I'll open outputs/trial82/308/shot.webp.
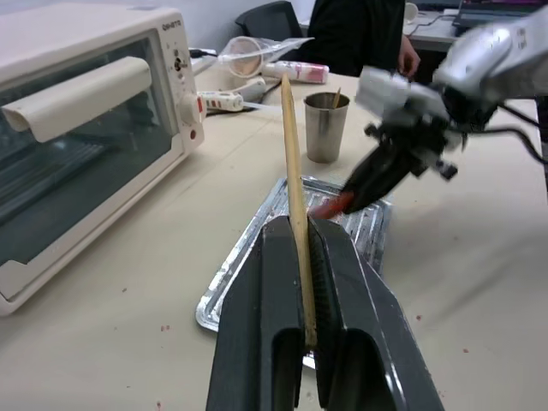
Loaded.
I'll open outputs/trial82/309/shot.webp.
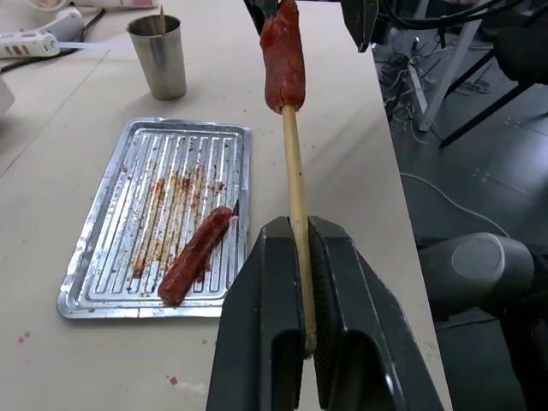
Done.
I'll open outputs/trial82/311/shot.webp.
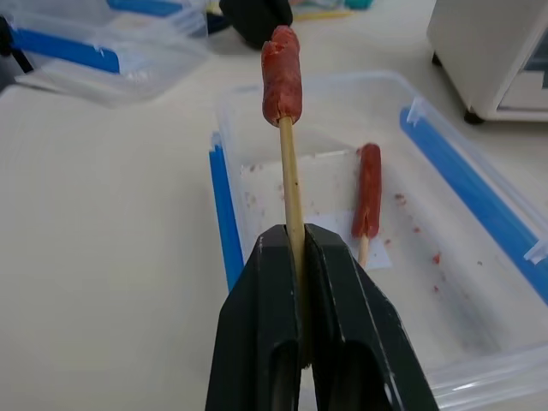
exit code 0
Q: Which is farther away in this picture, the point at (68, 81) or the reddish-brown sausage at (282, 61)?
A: The point at (68, 81).
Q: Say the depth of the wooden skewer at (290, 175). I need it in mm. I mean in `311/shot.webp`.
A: 101 mm.
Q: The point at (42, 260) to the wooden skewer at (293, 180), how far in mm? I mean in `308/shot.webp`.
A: 297 mm.
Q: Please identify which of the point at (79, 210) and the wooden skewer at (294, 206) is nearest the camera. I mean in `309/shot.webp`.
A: The wooden skewer at (294, 206).
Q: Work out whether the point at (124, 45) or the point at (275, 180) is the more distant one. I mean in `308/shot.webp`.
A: The point at (275, 180).
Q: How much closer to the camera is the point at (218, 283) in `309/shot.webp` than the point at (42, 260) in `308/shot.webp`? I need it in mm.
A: 44 mm.
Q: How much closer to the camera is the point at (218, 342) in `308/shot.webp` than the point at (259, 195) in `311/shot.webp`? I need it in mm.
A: 190 mm.
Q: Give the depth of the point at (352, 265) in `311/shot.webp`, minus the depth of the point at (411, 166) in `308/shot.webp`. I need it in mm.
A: -240 mm.
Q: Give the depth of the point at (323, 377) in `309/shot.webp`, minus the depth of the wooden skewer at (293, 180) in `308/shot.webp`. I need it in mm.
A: -39 mm.
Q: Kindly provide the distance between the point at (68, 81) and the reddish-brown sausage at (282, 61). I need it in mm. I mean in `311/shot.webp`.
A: 363 mm.
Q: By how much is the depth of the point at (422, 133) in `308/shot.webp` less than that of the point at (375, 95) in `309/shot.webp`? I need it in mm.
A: 156 mm.
